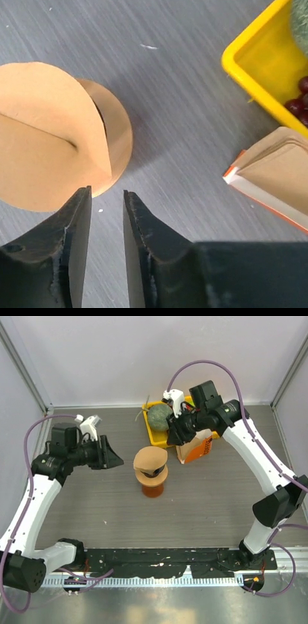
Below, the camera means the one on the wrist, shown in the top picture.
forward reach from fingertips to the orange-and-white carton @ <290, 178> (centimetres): 11
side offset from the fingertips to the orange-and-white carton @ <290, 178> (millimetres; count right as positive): +199
